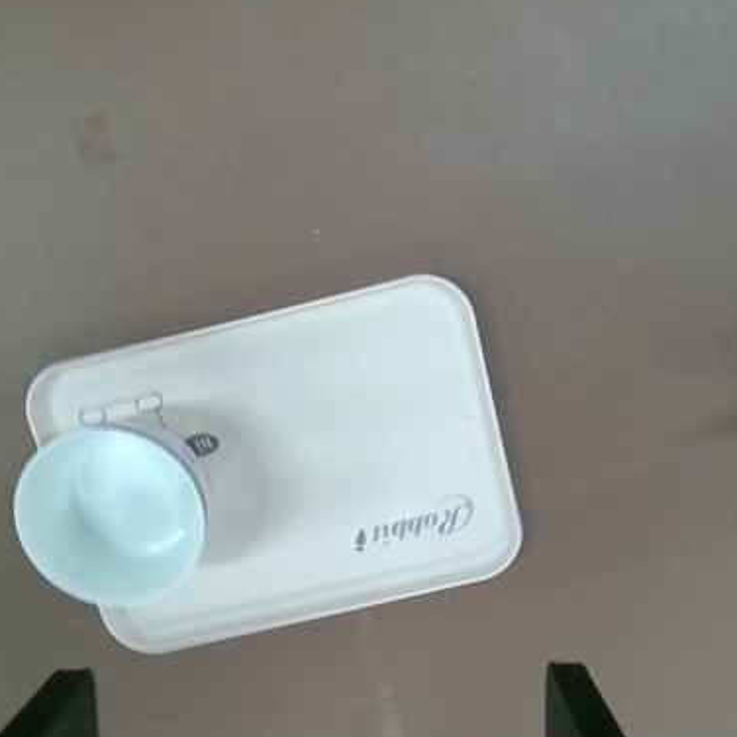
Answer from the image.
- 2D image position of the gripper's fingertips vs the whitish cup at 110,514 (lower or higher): lower
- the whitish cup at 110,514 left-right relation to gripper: left
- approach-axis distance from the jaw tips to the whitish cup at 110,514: 0.351 metres
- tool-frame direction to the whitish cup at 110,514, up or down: down
